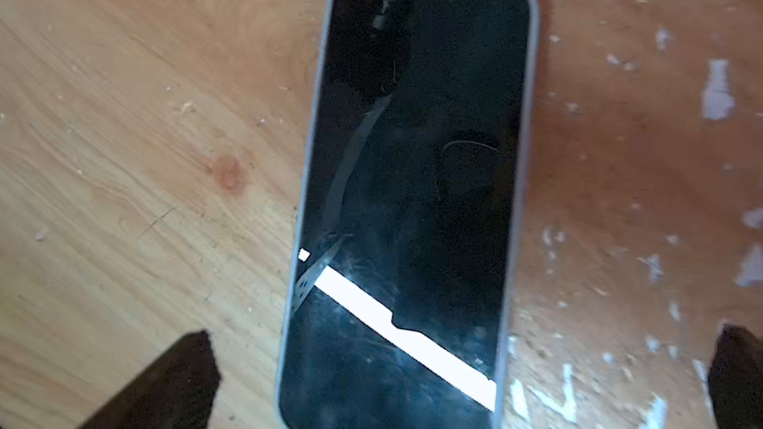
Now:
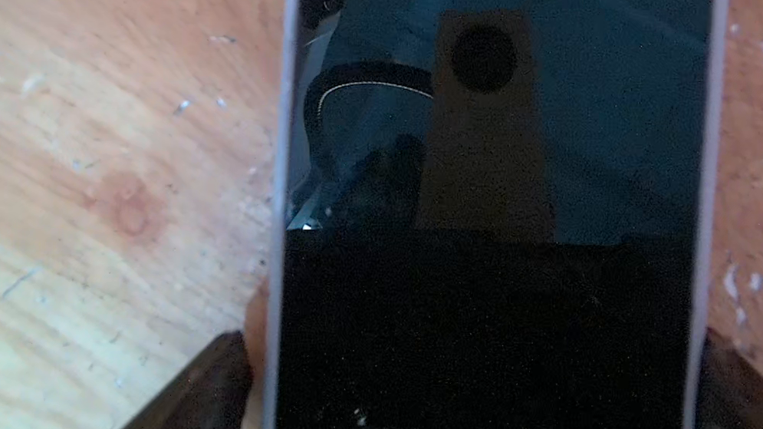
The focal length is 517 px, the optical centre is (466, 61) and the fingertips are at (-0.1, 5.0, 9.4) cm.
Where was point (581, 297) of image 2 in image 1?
[454, 231]
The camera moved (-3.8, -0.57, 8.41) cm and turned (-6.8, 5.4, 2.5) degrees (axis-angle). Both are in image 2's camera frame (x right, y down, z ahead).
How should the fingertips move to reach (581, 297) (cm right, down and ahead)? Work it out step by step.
In image 1: (454, 231)
Lens distortion: small
With the camera's turn undone = (454, 231) rotated by (6.8, -5.4, -2.5) degrees = (412, 167)
Disparity in x = 412 − 581 = -169 px
Pixels from centre = 412 − 466 = -54 px
Depth = (focal length × move right − pixels from centre × move ahead) ÷ disparity = (517 × (-3.8) − (-54) × 8.41) ÷ (-169) = (-1964.6 − (-454.14)) ÷ (-169) = -1510.46 ÷ (-169) = 8.9 cm
Right of the camera ≈ 2.0 cm
Down from the camera ≈ 3.8 cm
Offset = (right, down, depth) − fingertips = (2.0, 3.8, 8.9) − (-0.1, 5.0, 9.4) = (2.1, -1.2, -0.5) cm
If I closed now, would that point be between the fingertips? maybe
